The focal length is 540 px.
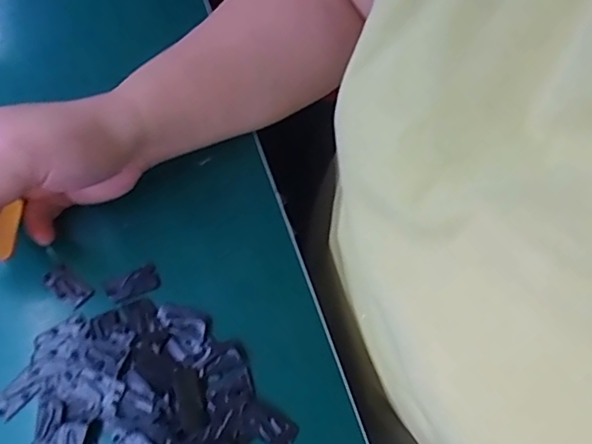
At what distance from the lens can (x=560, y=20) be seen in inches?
7.94

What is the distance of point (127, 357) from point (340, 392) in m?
0.140

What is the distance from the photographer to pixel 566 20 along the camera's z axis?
0.199m

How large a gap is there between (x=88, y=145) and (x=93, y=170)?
0.017 metres

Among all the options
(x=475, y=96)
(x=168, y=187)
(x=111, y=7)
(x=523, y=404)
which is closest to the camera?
(x=523, y=404)

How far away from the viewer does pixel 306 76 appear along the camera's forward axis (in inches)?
14.96

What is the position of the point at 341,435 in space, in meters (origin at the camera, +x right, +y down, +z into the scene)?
(0.030, 0.139, 0.354)

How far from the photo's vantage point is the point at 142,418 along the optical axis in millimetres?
316

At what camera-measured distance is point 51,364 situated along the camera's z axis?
0.332 m

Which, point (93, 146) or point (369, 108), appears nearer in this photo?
point (369, 108)

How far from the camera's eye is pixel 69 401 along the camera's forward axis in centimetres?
32.7

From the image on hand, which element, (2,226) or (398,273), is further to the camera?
(2,226)

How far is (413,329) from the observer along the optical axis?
0.843 feet

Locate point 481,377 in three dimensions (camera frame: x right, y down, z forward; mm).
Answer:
(76, 63, 221)

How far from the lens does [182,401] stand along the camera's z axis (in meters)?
0.321

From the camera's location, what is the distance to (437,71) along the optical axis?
0.800 feet

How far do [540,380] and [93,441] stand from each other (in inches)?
10.14

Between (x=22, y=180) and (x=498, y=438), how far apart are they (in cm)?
26.4

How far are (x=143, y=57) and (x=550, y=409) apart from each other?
2.087ft

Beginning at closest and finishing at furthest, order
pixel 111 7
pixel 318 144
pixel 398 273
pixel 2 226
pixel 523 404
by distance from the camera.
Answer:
pixel 523 404 < pixel 398 273 < pixel 2 226 < pixel 318 144 < pixel 111 7

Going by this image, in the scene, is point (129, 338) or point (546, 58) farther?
point (129, 338)

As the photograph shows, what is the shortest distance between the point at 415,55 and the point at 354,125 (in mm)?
53

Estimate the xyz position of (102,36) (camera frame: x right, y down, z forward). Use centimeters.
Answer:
(-21.9, -21.0, 61.1)
